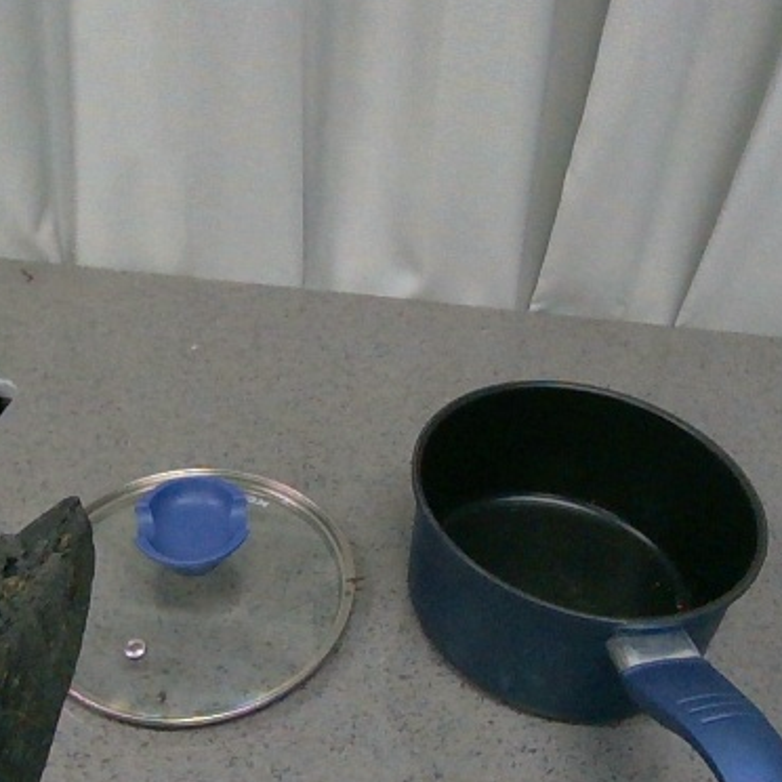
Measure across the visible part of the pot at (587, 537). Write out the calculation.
Physical size: about 14.5 cm
Edge pixels: (597, 722), (745, 477)
Apparent size = sqrt((745 - 597)^2 + (722 - 477)^2) = 286 px
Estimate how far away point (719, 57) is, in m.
0.606
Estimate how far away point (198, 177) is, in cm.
68.7
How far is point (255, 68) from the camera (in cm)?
63.0
